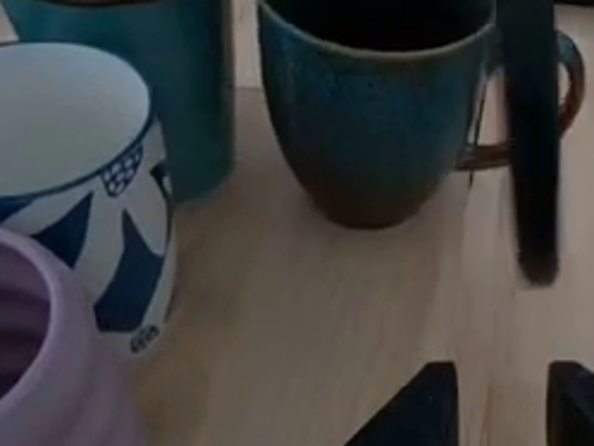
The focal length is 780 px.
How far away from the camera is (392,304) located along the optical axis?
34.9 centimetres

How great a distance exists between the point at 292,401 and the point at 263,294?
0.06m

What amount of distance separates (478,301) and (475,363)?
4.0cm

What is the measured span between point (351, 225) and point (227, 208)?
0.206 feet

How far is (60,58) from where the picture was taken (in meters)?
0.29

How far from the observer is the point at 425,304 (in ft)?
1.14

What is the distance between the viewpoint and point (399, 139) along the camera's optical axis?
0.32 m

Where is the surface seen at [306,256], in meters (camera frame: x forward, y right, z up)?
(0.371, 0.006, -0.016)

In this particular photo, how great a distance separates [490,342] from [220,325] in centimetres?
13.6

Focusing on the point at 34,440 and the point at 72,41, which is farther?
the point at 72,41

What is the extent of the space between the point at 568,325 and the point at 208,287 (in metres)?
0.18

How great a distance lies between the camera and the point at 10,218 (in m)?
0.25

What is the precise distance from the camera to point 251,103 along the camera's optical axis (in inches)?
17.95

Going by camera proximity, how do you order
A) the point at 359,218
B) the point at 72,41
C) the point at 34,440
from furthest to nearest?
the point at 359,218 → the point at 72,41 → the point at 34,440

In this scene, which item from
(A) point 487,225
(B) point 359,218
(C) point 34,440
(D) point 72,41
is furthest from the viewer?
(A) point 487,225

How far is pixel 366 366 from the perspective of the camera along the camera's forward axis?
0.33 metres

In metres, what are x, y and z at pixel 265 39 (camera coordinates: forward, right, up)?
(0.318, -0.011, 0.072)

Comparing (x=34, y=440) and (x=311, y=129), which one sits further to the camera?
(x=311, y=129)

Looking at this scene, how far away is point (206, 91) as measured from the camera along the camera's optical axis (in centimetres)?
35.7

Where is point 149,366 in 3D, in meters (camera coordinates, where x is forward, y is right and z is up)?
(0.332, -0.059, -0.059)

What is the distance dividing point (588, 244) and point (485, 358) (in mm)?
106

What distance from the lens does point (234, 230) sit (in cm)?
38.6
